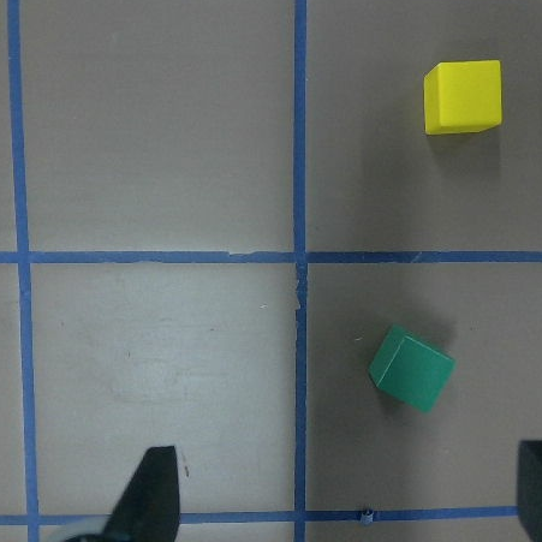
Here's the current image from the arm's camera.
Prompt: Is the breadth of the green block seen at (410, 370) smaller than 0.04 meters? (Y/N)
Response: N.

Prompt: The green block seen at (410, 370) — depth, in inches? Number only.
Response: 18

